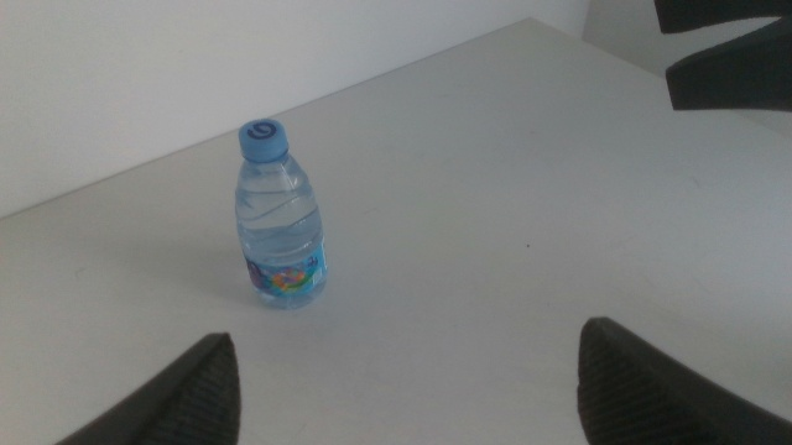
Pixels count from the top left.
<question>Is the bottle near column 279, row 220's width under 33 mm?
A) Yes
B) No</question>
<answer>B</answer>
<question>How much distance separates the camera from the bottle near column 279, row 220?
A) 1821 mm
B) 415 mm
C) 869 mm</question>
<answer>B</answer>
